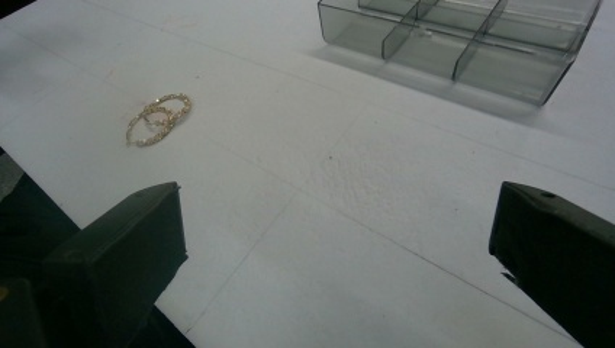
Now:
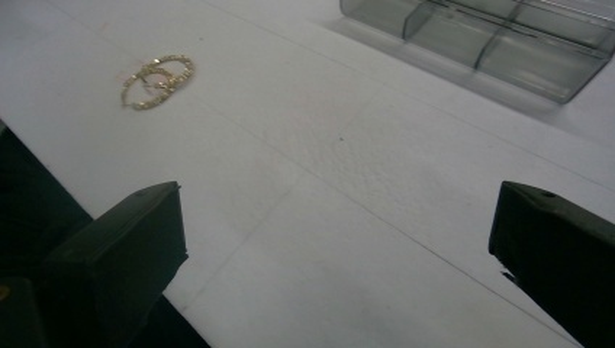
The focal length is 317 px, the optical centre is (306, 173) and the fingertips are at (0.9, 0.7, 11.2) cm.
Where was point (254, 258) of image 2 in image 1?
[253, 277]
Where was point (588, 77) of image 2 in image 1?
[558, 78]
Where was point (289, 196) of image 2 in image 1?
[283, 215]
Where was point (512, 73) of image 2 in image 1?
[489, 81]
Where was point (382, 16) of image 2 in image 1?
[361, 41]
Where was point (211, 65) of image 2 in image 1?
[207, 100]
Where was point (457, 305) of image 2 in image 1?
[451, 309]
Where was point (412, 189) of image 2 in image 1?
[400, 199]
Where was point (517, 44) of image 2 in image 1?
[491, 54]
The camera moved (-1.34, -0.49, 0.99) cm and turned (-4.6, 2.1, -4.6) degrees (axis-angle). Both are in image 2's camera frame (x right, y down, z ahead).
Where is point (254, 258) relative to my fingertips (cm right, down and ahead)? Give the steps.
In image 1: (253, 277)
Lens distortion: small
Without the rotation = (253, 277) rotated by (4.6, -2.1, 4.6) degrees = (235, 245)
Parallax in x = 235 - 254 = -19 px
Pixels from centre = 235 - 306 = -71 px
Depth = (focal length × move right - pixels from centre × move ahead) / parallax = (317 × (-1.34) - (-71) × 0.99) / (-19) = (-424.78 - (-70.29)) / (-19) = -354.49 / (-19) = 18.7 cm
Right of the camera = (x - centre x) × depth / focal length = (254 - 306) × 18.7 / 317 = -3.1 cm
Down from the camera = (y - centre y) × depth / focal length = (258 - 173) × 18.7 / 317 = 5.0 cm
Offset = (right, down, depth) - fingertips = (-3.1, 5.0, 18.7) - (0.9, 0.7, 11.2) = (-4.0, 4.3, 7.5) cm
Between the fingers? no
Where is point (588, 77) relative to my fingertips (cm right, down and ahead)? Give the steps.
In image 1: (558, 78)
Lens distortion: small
Without the rotation = (558, 78) rotated by (4.6, -2.1, 4.6) degrees = (553, 73)
Parallax in x = 553 - 588 = -35 px
Pixels from centre = 553 - 306 = 247 px
Depth = (focal length × move right - pixels from centre × move ahead) / parallax = (317 × (-1.34) - 247 × 0.99) / (-35) = (-424.78 - 244.53) / (-35) = -669.31 / (-35) = 19.1 cm
Right of the camera ≈ 17.1 cm
Down from the camera ≈ -5.9 cm
Offset = (right, down, depth) - fingertips = (17.1, -5.9, 19.1) - (0.9, 0.7, 11.2) = (16.2, -6.6, 7.9) cm
Between the fingers? no
